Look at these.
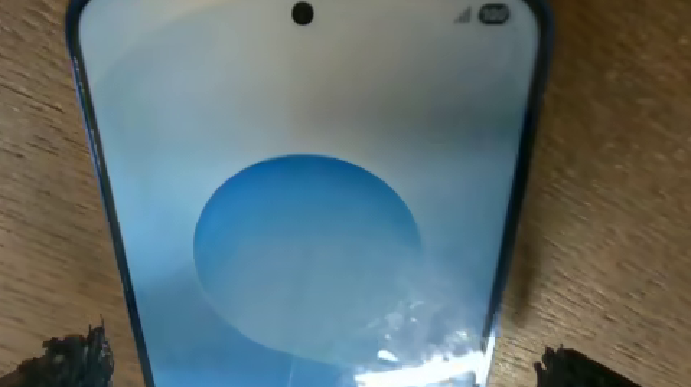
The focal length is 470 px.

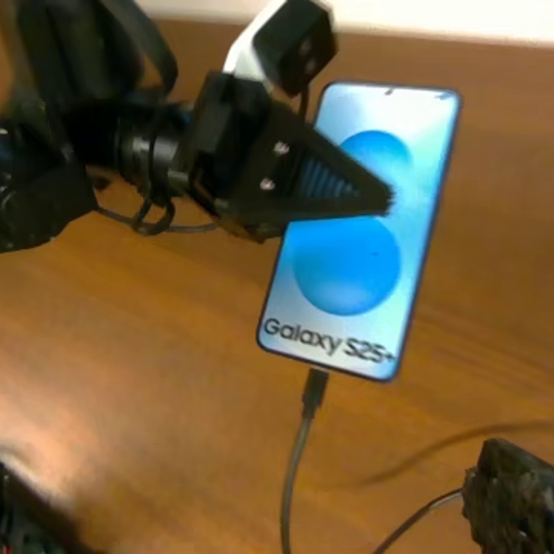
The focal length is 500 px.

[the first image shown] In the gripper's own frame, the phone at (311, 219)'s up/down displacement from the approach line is 3 cm up.
